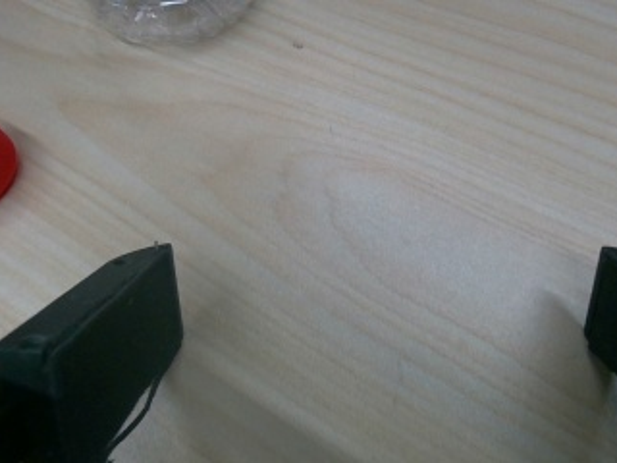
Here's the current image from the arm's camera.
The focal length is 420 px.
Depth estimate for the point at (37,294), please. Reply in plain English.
Along the camera's viewing axis, the point at (37,294) is 4.2 inches out.
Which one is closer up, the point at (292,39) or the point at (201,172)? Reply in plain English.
Of the point at (292,39) and the point at (201,172), nearest the camera position is the point at (201,172).
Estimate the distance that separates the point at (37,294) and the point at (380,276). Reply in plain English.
The vector from the point at (37,294) to the point at (380,276) has a length of 3.3 inches.
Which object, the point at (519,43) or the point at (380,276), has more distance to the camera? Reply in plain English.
Between the point at (519,43) and the point at (380,276), the more distant from the lens is the point at (519,43).
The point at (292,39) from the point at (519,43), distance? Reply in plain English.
The distance separating the point at (292,39) and the point at (519,43) is roughly 3.0 inches.
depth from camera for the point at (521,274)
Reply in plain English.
The range from the camera to the point at (521,274) is 3.9 inches.
